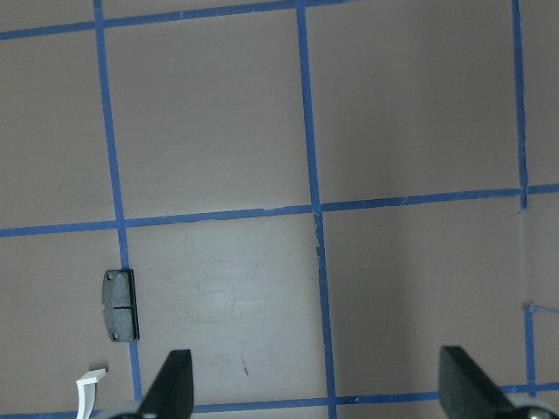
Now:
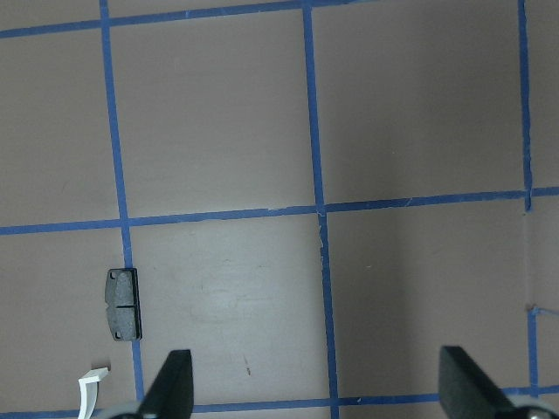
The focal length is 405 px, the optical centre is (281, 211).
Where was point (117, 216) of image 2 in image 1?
[113, 218]
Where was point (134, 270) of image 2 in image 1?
[131, 271]
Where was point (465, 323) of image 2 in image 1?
[461, 321]
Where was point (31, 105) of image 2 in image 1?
[26, 107]
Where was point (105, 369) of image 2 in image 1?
[102, 370]
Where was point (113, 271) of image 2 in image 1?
[109, 273]
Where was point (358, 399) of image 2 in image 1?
[356, 398]
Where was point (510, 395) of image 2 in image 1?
[509, 394]
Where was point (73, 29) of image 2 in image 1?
[68, 31]
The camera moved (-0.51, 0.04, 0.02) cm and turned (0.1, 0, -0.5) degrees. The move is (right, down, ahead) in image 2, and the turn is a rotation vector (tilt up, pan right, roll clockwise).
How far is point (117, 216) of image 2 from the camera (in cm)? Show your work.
Same point in image 1: (113, 218)
Lens distortion: small
With the camera's turn undone = (113, 218) rotated by (-0.1, 0, 0.5) degrees = (113, 217)
Shift in x = 113 − 117 = -4 px, too small to triangulate
Estimated depth ≈ 49.5 cm
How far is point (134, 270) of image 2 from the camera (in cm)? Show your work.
Same point in image 1: (131, 271)
Lens distortion: small
With the camera's turn undone = (131, 271) rotated by (-0.1, 0, 0.5) degrees = (130, 270)
Shift in x = 130 − 134 = -4 px, too small to triangulate
Estimated depth ≈ 49.5 cm
